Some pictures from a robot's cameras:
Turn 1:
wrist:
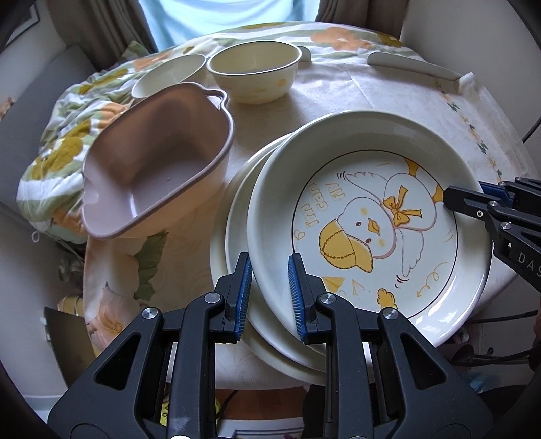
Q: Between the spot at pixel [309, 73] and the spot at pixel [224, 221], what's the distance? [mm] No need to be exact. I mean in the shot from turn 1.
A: Around 286 mm.
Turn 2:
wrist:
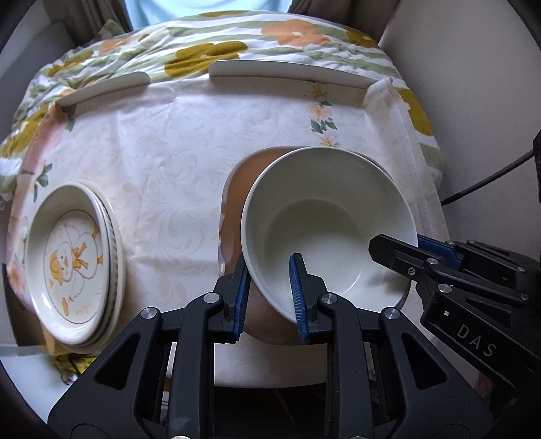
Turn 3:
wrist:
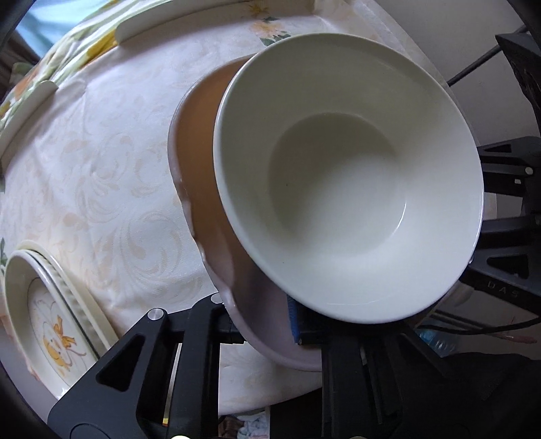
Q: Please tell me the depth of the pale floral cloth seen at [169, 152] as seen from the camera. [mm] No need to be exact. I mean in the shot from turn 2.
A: About 250 mm from the camera.
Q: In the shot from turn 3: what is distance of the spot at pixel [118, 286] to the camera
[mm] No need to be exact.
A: Depth: 131 mm.
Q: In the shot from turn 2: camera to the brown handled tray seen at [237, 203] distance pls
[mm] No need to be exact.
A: About 157 mm.
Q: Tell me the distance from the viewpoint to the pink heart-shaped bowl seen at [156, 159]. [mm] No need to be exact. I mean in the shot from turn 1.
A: Maybe 222 mm.
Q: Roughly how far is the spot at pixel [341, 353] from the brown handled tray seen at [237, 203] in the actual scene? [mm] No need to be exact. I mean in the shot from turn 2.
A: 127 mm
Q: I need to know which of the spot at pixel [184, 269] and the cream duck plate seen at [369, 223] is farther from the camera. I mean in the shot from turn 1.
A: My answer is the spot at pixel [184, 269].
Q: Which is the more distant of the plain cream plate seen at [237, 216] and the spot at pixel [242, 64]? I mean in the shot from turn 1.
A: The spot at pixel [242, 64] lies farther out.
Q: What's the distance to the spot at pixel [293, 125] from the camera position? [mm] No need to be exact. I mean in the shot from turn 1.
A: Its depth is about 236 mm.
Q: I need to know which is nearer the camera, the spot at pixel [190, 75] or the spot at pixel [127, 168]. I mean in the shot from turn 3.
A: Should be the spot at pixel [127, 168].
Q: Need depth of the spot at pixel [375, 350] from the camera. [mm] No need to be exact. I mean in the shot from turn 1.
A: Approximately 60 mm.
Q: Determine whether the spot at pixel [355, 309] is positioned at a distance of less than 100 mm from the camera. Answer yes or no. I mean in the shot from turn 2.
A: Yes
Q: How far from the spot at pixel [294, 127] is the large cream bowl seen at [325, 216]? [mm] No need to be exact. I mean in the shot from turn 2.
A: Close to 164 mm.
